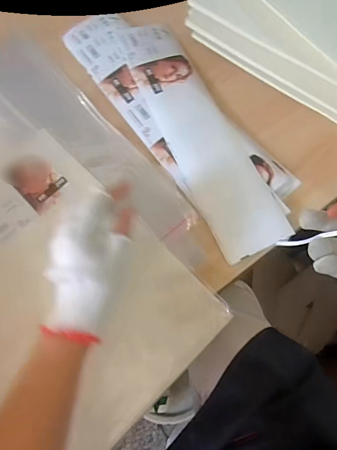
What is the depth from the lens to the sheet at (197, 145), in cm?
52.2
